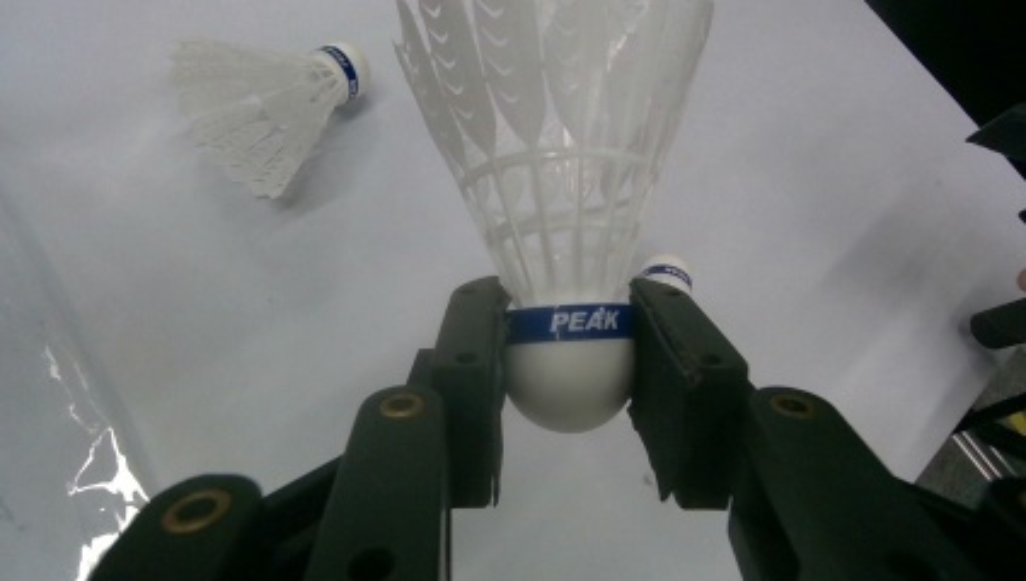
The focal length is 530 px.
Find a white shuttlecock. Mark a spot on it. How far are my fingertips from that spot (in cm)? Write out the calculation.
Where the fingertips would meet: pixel (558, 325), depth ~ 11.4 cm
White shuttlecock: pixel (257, 100), depth ~ 23.2 cm
Forward = object depth - fingertip depth = 23.2 - 11.4 = 11.8 cm
Right of the fingertips ~ -12.3 cm
Down from the fingertips ~ -9.2 cm
Total distance = sqrt(forward**2 + right**2 + down**2) = sqrt(11.8**2 + (-12.3)**2 + (-9.2)**2) = 19.4 cm
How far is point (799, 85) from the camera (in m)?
0.359
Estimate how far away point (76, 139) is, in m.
0.218
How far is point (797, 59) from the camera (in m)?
0.368
